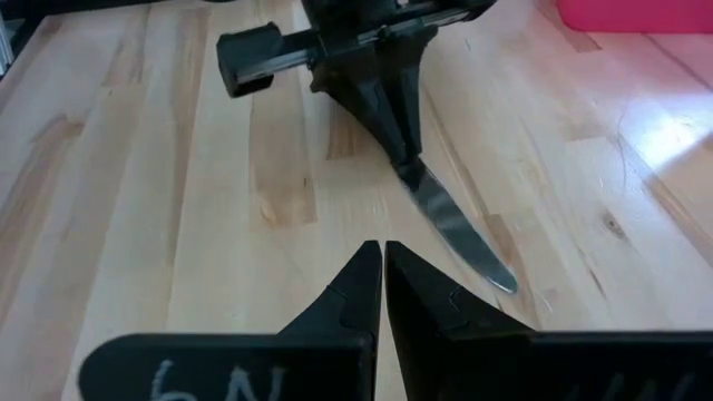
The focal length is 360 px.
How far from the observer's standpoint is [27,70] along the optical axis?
33.9cm

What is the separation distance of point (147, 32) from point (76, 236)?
0.25 meters

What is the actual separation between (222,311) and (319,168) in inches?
4.28

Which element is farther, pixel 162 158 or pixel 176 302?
pixel 162 158

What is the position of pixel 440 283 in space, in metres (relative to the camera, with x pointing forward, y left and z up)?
(0.078, -0.019, -0.018)

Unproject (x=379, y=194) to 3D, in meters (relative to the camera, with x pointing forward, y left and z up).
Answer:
(0.235, -0.017, 0.003)

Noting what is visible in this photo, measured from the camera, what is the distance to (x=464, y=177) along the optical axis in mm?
239

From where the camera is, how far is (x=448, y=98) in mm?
286

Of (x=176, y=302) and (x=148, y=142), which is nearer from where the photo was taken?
(x=176, y=302)

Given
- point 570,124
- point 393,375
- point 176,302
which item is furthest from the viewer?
point 570,124

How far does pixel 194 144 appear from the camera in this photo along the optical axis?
0.27 meters

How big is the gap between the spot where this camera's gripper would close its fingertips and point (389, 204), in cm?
12.2

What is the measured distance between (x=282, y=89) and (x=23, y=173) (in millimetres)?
198

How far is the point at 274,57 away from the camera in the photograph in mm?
206

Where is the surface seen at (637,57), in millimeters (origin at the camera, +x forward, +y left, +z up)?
(304, -240, 120)

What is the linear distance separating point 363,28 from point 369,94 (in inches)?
1.55

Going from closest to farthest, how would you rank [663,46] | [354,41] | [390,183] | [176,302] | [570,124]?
[176,302] → [354,41] → [390,183] → [570,124] → [663,46]

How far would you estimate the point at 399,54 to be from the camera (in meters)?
0.24

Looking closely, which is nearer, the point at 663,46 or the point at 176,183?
the point at 176,183

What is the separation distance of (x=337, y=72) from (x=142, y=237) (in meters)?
0.16

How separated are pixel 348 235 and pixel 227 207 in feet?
0.27

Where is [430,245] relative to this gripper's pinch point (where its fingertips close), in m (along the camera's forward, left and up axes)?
(0.102, -0.034, -0.009)

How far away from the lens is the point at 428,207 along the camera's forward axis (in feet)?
0.74

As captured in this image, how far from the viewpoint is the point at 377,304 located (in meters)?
0.07

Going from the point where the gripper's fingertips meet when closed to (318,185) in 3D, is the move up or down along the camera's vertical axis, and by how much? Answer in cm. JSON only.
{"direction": "up", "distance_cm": 2.7}

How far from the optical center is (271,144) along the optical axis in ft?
0.88

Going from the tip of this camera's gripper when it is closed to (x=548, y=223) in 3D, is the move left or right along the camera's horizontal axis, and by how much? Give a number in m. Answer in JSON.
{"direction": "right", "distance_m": 0.106}
